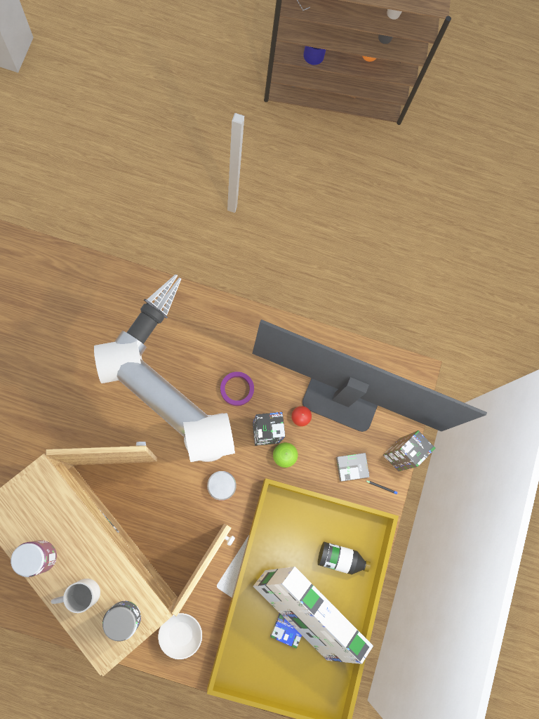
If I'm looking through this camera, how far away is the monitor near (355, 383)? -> 6.7 ft
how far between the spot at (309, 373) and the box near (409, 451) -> 1.2 ft
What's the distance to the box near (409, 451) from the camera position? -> 6.8 ft
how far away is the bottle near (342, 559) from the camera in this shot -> 7.0 ft
